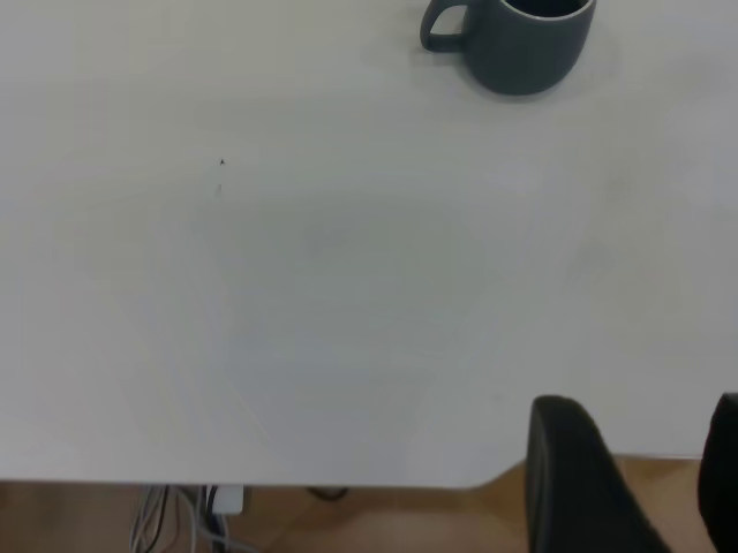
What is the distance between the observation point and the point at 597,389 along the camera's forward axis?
486 mm

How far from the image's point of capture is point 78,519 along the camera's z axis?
118.7 centimetres

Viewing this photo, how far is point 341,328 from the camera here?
1.617 feet

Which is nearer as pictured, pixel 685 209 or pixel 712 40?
pixel 685 209

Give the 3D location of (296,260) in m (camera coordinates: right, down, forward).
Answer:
(-0.058, -0.017, 0.508)

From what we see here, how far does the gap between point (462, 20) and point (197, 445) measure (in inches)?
14.71

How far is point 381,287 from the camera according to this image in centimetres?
50.4

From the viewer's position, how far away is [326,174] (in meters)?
0.531

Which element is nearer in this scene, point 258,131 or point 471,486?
point 471,486

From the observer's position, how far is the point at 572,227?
52.4cm

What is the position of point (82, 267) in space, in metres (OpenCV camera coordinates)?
(-0.207, -0.012, 0.500)

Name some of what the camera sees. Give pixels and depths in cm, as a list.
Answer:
- grey cup [526,46]: 50.5 cm

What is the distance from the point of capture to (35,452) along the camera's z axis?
0.461 meters

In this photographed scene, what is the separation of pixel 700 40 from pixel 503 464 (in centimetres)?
38.3

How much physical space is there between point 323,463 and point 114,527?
871mm

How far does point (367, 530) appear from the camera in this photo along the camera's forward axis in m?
1.118

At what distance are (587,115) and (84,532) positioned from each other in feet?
3.448

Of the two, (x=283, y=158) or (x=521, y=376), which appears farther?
(x=283, y=158)
